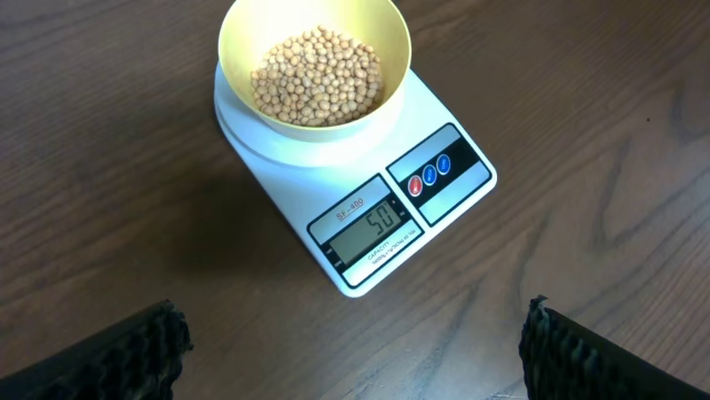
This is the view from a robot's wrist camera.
[request] How far away from the viewer does point <402, 261> sit?
A. 25.5 centimeters
B. 8.1 centimeters
C. 14.4 centimeters
[reply] A
[request] Is point <298, 352> at less than 40 centimeters from the camera?
A. No
B. Yes
[reply] B
[request] What is the depth value of point <195, 99>?
A. 29.6 centimeters
B. 63.8 centimeters
[reply] A
[request] How far from the camera would you say point <62, 155> is?
A. 16.8 centimeters
B. 44.9 centimeters
C. 27.4 centimeters
D. 73.5 centimeters
[reply] C
[request] Is point <357, 117> more in the foreground than point <530, 168>?
A. Yes
B. No
[reply] A
[request] If I'm looking through this camera, how far away is point <636, 232>?
A. 41.3 centimeters
B. 29.1 centimeters
[reply] B
